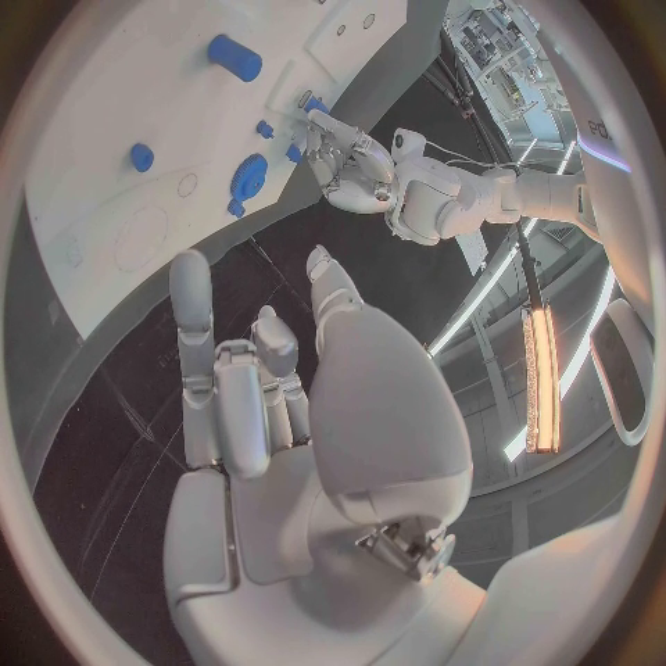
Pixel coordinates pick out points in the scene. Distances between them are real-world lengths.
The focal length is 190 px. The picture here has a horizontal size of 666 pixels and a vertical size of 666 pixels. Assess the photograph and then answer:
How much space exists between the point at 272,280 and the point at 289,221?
0.945 feet

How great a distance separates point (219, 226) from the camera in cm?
25.1

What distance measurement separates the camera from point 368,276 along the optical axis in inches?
41.97

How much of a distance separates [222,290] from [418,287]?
3.596 ft

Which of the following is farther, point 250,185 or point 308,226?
point 308,226

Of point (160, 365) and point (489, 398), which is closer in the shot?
point (160, 365)

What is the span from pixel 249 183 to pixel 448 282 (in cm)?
122.2

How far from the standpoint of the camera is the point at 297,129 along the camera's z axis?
0.226m

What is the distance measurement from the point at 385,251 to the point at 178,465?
1266mm

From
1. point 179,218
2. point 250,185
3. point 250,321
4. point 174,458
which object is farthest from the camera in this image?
point 250,321

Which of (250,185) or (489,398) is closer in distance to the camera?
(250,185)

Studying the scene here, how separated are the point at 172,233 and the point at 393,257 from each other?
1.057 metres

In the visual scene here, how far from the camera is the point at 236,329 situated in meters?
0.806

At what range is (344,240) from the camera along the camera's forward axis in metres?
0.995

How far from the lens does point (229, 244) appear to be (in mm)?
335

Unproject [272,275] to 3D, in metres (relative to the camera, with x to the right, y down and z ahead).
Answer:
(-0.311, -0.267, 1.043)

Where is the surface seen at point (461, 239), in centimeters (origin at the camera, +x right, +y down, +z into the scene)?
(83.1, -46.0, 91.8)

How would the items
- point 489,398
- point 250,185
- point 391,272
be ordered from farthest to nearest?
point 489,398, point 391,272, point 250,185

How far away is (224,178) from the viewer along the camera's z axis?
18.0 cm

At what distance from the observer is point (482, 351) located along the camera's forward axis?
1.917 meters

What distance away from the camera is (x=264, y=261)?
1.014 m

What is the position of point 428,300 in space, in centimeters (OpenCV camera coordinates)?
(65.7, -16.6, 109.4)

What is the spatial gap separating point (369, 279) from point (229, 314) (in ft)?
2.557
